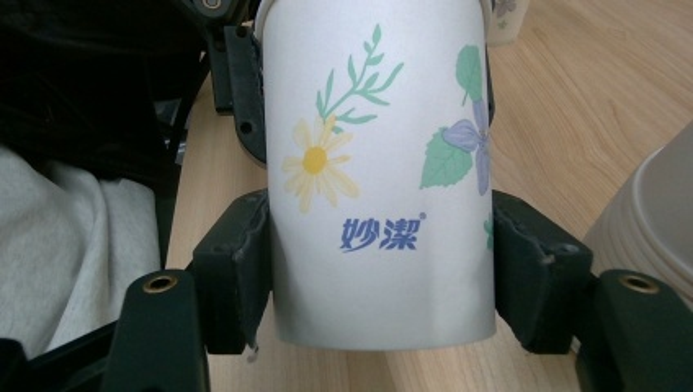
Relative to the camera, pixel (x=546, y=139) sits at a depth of 26.1cm.
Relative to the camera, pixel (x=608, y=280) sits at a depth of 6.5cm.
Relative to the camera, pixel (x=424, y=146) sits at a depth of 7.4cm.
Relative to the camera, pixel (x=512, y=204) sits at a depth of 8.9cm.
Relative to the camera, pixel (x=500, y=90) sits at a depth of 30.0cm.
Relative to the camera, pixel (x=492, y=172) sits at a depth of 25.8cm.
